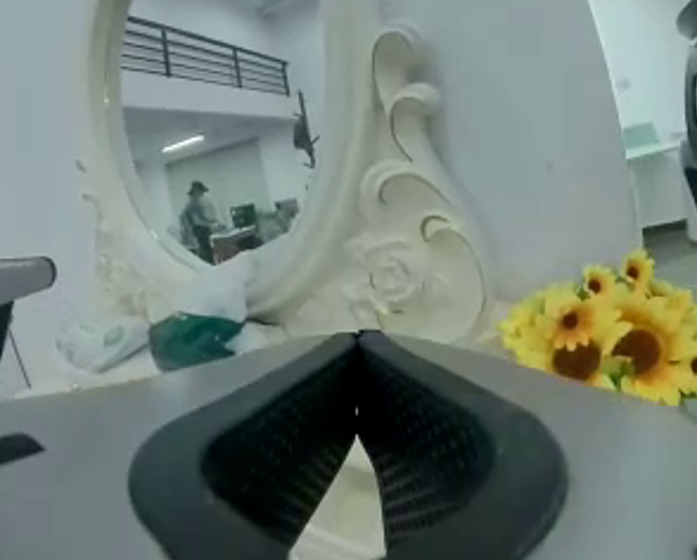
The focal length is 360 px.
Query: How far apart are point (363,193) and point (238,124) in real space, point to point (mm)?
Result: 227 millimeters
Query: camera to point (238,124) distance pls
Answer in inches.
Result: 17.2 inches
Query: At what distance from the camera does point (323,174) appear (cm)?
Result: 33.8 centimeters
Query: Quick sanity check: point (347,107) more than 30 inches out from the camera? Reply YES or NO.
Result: NO
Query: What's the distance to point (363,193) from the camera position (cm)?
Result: 33.5 centimeters
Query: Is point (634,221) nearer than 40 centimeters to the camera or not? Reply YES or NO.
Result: YES
